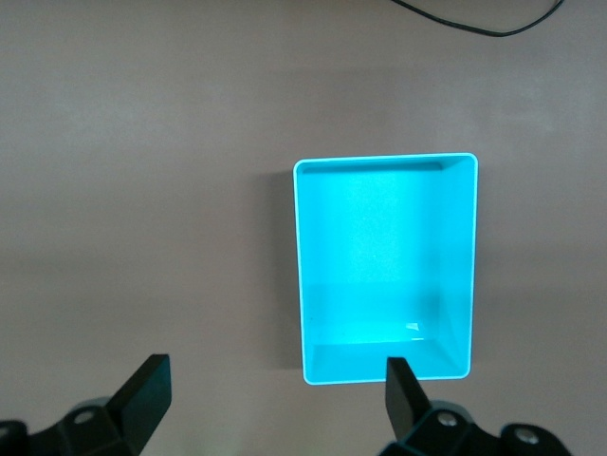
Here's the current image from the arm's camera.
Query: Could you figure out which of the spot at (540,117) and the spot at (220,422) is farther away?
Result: the spot at (220,422)
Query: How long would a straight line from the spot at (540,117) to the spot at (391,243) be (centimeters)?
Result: approx. 29.8 cm
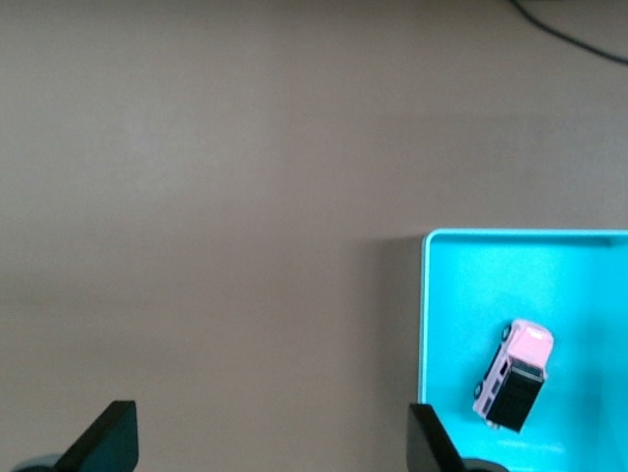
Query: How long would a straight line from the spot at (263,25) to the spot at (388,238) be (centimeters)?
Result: approx. 30.4 cm
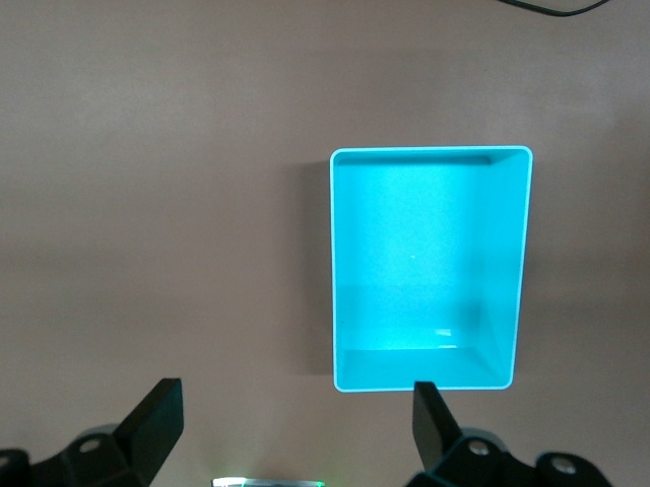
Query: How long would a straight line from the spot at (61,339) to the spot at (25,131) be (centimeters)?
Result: approx. 32.3 cm
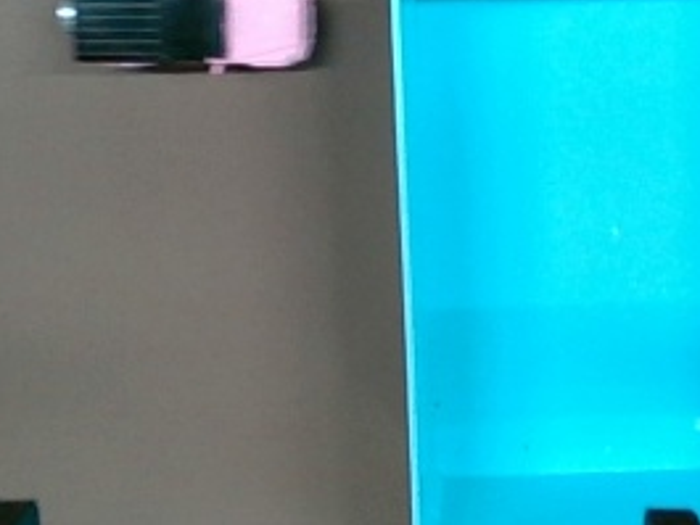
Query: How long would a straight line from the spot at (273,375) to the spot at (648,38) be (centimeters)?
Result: approx. 29.7 cm
